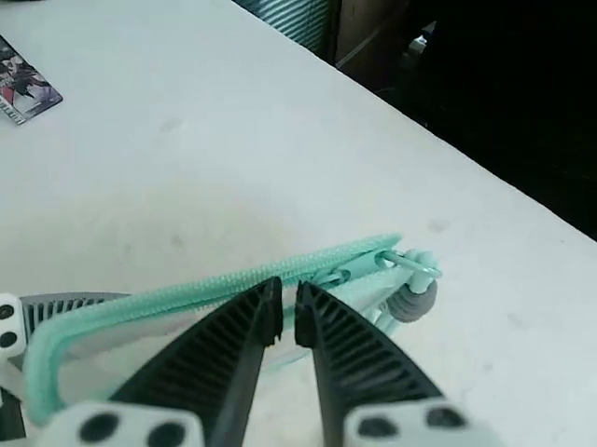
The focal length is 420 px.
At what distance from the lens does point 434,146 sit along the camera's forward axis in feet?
1.467

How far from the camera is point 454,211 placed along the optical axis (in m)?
0.408

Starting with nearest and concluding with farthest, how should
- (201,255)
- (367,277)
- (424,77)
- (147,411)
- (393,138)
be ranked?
(147,411) < (367,277) < (201,255) < (393,138) < (424,77)

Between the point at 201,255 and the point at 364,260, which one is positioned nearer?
the point at 364,260

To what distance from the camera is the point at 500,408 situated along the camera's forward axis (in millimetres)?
325

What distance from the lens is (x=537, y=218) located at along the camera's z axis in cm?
41.9

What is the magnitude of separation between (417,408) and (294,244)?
0.289 metres

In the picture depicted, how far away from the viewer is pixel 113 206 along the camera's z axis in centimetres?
36.2

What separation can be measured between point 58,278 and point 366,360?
1.010ft

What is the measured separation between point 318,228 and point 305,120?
12.9 cm

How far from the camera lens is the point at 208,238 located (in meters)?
0.358

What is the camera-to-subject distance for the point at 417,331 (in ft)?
1.129

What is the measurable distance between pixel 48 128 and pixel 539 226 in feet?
1.569

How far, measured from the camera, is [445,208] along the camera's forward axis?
1.343 ft

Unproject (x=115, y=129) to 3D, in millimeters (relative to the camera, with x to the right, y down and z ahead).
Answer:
(-184, -90, 403)

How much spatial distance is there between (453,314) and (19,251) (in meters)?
0.356

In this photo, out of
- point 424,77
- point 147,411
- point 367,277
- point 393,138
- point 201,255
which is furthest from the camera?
point 424,77

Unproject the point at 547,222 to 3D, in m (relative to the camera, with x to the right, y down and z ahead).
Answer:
(0.236, -0.002, 0.418)

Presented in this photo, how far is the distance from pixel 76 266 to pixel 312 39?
3.095 feet

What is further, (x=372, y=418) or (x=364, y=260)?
(x=364, y=260)

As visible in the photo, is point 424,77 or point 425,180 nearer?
point 425,180

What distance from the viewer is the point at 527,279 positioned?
0.383m

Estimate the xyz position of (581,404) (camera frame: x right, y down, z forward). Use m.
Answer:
(0.219, 0.145, 0.336)
